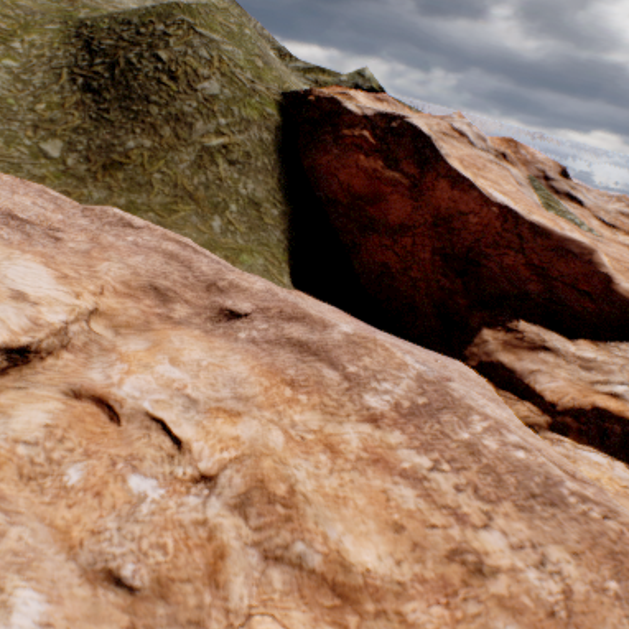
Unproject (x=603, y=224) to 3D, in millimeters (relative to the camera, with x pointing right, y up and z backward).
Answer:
(21864, 7194, -43299)

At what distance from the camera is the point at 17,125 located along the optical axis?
26126mm

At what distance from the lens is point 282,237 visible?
29.5 m

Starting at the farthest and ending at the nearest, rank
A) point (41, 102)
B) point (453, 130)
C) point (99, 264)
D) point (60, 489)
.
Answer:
point (453, 130)
point (41, 102)
point (99, 264)
point (60, 489)

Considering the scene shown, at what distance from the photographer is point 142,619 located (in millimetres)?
10371

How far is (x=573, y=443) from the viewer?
944 inches

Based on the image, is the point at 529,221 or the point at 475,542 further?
the point at 529,221

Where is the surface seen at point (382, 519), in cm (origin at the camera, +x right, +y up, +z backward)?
(154, -487, -1352)

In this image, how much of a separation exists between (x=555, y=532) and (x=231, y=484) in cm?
789

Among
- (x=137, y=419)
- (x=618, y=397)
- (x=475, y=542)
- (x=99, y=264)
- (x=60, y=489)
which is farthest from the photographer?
(x=618, y=397)

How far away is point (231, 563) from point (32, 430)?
5857mm

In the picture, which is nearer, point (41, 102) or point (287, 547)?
point (287, 547)

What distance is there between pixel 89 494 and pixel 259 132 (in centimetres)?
2567

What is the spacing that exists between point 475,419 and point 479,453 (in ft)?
4.26

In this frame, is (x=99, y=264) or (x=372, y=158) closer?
(x=99, y=264)

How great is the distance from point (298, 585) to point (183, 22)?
34.8 m

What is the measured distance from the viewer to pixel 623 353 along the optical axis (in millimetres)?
28725

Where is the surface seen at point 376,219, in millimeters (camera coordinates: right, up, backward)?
(3472, 5742, -31496)

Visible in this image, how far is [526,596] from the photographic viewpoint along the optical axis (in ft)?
41.3

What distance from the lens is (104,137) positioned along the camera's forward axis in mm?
27290

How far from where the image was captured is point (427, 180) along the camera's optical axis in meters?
30.1

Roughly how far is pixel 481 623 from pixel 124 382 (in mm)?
10639

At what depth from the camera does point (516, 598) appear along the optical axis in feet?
41.0
